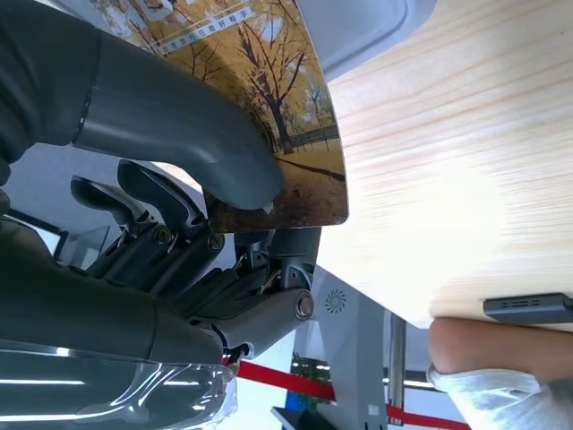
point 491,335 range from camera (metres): 0.441
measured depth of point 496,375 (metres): 0.418
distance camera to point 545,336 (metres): 0.441
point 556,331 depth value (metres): 0.445
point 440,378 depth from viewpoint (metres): 0.445
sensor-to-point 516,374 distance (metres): 0.417
